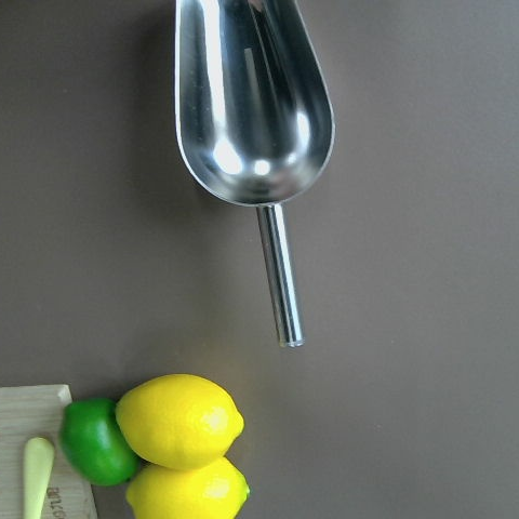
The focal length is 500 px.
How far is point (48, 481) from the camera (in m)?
0.397
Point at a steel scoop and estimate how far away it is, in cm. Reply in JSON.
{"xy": [254, 110], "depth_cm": 32.9}
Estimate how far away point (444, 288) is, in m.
0.388
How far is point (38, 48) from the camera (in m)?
0.331
